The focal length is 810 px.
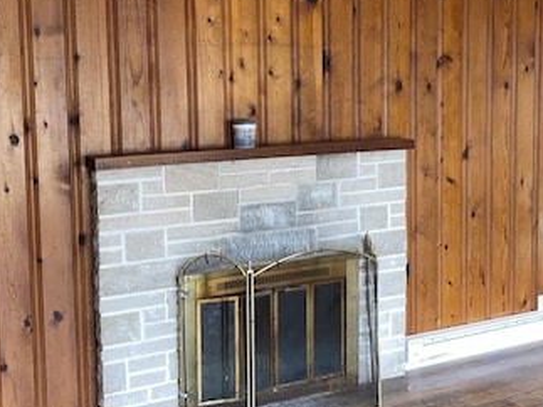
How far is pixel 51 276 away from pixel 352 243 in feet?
4.83

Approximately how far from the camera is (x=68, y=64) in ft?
11.1

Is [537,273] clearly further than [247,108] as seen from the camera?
Yes

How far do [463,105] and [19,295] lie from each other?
254 centimetres

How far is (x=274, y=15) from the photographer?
3.83 meters

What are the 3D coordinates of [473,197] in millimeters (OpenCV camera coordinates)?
(1152, -35, 4589)

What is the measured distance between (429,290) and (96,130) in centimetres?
209

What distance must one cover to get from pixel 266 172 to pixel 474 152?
1410 millimetres

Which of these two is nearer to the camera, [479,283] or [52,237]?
[52,237]

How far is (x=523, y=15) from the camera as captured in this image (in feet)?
15.0

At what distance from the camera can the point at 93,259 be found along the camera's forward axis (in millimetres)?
3536

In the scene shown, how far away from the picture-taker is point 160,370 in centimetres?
368

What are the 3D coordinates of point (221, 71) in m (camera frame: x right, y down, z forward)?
(-0.23, -0.61, 3.73)

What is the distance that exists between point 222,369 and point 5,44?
5.60 ft

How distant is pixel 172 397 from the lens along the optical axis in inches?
147

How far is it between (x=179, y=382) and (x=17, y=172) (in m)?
1.19

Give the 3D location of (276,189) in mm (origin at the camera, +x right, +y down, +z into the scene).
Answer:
(25, -69, 3831)

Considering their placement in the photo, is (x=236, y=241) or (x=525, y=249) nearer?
(x=236, y=241)

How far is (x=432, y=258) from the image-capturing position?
14.8ft

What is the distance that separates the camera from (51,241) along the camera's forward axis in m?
3.46

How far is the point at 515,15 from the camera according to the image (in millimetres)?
4549
